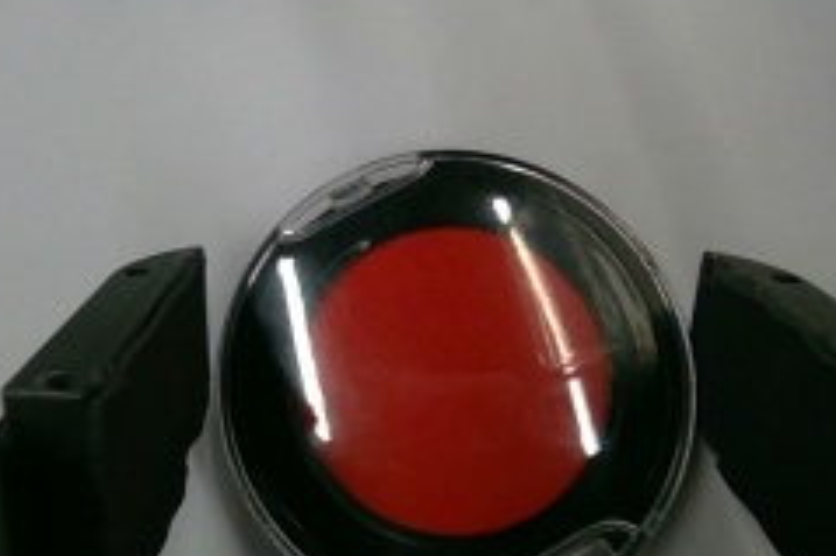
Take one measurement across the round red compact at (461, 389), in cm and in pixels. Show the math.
Physical size ≈ 5.3 cm
Endpoints: (222, 389), (690, 389)
Size in pixels = 690 − 222 = 468 px
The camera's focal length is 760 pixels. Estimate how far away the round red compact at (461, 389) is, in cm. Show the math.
Distance from the camera = focal length × physical size ÷ size in pixels = 760 × 5.3 ÷ 468 = 8.6 cm
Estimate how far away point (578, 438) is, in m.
0.082
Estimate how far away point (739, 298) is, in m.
0.082
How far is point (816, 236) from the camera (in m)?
0.114
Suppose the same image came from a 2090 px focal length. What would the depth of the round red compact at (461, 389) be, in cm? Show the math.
Distance from the camera = focal length × physical size ÷ size in pixels = 2090 × 5.3 ÷ 468 = 23.7 cm
